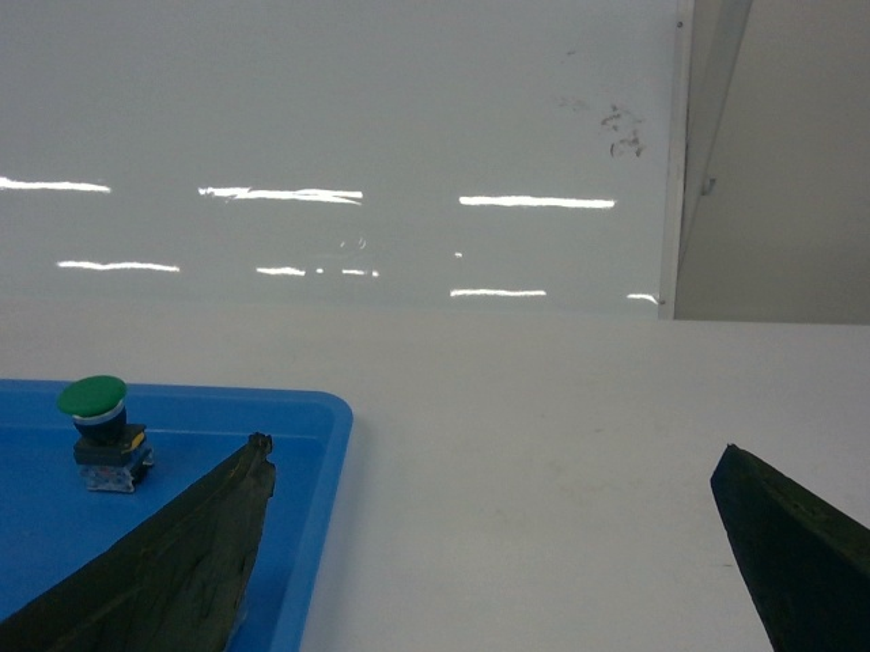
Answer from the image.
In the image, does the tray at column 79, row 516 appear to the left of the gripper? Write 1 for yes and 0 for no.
1
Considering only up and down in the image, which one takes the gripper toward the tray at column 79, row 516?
down
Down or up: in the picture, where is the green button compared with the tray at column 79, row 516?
up
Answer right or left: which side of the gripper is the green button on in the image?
left
